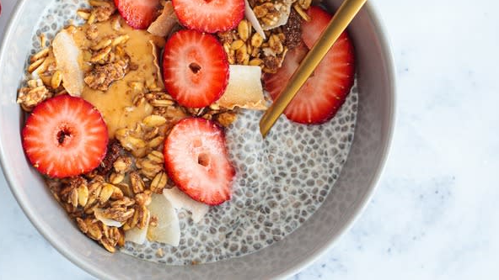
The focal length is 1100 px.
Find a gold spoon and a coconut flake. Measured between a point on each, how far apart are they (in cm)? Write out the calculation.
Gold spoon: at (325, 41), depth ≈ 38.5 cm
Coconut flake: at (68, 62), depth ≈ 40.9 cm
Gap in the image plane ≈ 9.3 cm
Depth gap = 40.9 - 38.5 = 2.4 cm
Straight-line distance = √(gap in the image plane² + depth gap²) = √(9.3² + 2.4²) = 9.6 cm
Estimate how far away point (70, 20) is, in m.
0.413
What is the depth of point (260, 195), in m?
0.416
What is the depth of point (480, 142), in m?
0.439
